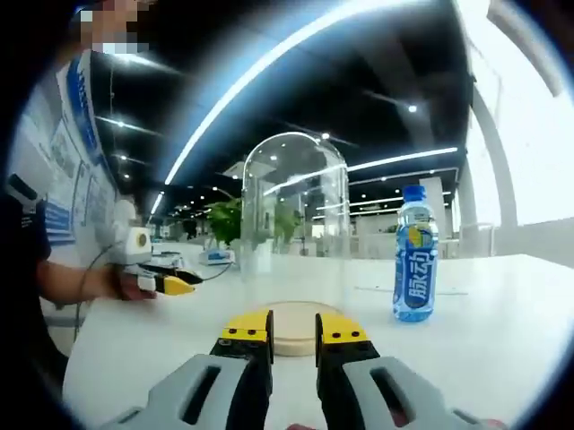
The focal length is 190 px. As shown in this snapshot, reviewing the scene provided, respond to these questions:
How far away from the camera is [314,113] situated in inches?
104.84

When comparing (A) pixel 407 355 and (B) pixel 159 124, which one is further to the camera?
(B) pixel 159 124

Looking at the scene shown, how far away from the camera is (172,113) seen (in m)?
2.235

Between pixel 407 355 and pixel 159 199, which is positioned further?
pixel 159 199

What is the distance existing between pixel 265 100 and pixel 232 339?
2.986 meters

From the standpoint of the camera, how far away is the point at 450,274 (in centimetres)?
42.7

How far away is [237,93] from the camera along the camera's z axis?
6.294ft

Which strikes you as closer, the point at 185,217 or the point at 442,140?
the point at 442,140

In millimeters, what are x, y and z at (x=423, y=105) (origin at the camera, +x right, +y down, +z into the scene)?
(2024, -1823, 2041)

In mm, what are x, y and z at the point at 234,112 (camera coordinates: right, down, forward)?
(-957, -1743, 2570)

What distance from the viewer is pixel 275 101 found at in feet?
7.932

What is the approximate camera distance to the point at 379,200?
4.722 m

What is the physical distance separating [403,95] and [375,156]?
5.539ft

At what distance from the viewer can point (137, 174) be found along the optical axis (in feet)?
12.296

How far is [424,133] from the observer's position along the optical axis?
2.654 meters

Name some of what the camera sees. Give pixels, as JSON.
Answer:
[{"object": "glass dome cover", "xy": [295, 224]}, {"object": "white table", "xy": [501, 349]}]

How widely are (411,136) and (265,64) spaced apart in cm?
282.5

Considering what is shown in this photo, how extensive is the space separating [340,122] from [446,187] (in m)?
3.659
